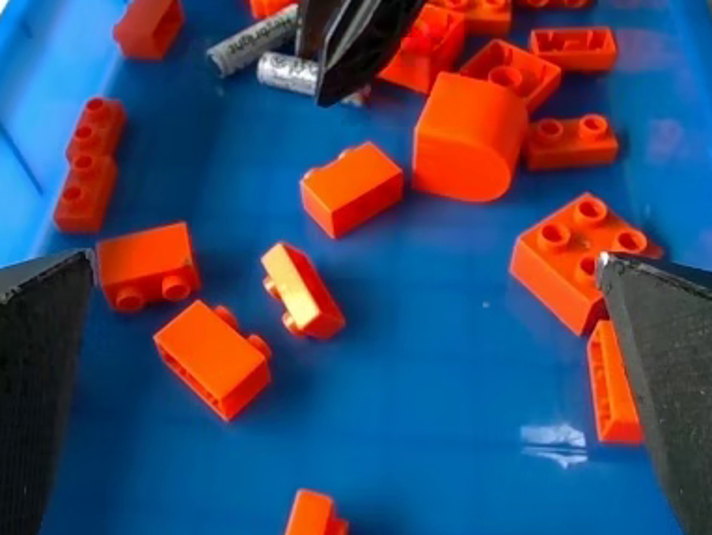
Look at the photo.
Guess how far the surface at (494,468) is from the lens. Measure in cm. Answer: 20 cm
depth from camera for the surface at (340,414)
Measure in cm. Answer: 21 cm
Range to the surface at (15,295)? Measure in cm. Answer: 7 cm
